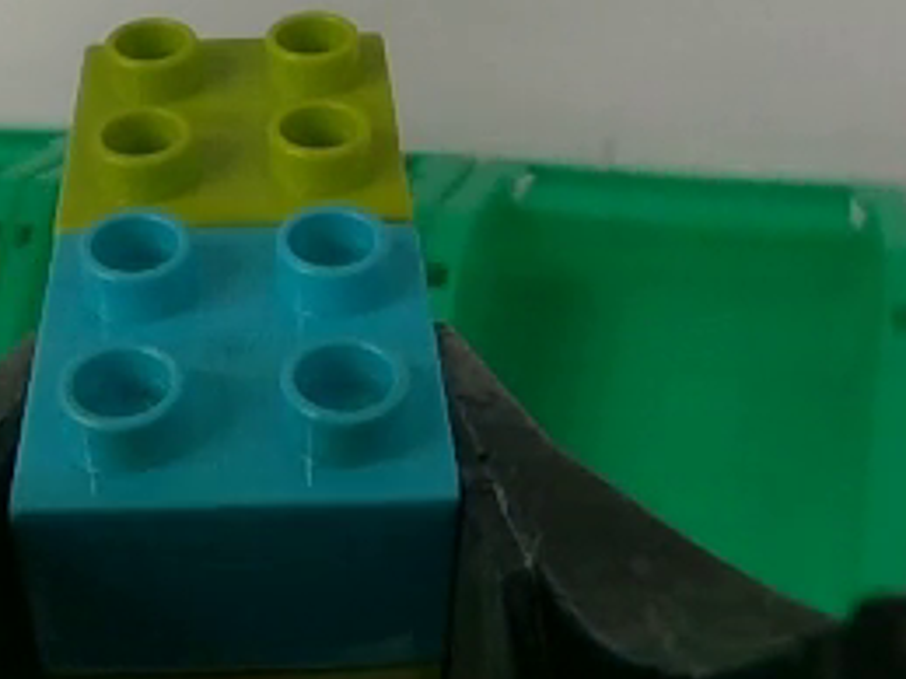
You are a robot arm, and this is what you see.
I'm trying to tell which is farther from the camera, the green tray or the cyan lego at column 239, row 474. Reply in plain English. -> The green tray lies farther out.
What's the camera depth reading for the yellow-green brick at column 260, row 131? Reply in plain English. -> Maybe 5.2 inches.
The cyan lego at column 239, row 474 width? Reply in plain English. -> Around 1.2 inches across.
